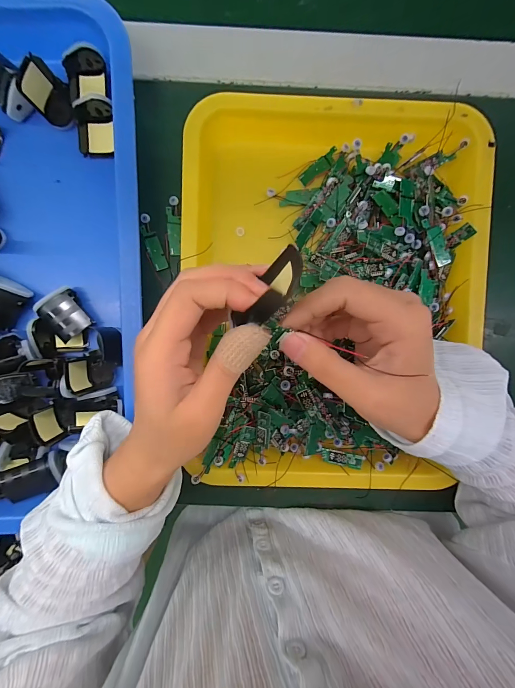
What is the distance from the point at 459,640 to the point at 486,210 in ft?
1.003

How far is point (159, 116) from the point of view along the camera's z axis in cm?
28.5

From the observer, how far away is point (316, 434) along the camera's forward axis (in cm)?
27.0

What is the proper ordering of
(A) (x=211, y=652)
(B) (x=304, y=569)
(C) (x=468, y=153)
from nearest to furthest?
(A) (x=211, y=652), (B) (x=304, y=569), (C) (x=468, y=153)

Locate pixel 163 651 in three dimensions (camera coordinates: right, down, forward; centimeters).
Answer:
(-6.1, 20.1, 20.1)

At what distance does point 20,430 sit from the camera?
255 millimetres

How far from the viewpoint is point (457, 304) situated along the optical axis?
0.275 metres

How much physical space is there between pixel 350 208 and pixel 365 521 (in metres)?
0.278

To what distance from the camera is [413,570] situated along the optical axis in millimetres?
210

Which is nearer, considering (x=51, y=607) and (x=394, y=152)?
(x=51, y=607)

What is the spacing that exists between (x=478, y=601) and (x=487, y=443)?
4.09 inches

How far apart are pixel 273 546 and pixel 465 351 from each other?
21.4cm

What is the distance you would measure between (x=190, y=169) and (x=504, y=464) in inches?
12.64

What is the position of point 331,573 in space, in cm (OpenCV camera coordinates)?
(5.5, 17.1, 22.8)

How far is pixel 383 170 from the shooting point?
0.271 m

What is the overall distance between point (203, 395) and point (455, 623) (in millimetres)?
198

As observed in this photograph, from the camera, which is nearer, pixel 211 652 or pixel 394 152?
pixel 211 652

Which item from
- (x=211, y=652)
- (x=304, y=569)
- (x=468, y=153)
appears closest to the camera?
(x=211, y=652)

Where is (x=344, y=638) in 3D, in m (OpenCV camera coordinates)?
(0.053, 0.178, 0.186)

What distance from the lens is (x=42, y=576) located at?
0.201 meters

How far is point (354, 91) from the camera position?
0.284 metres

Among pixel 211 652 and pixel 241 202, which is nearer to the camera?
pixel 211 652

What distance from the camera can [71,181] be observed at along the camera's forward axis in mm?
283
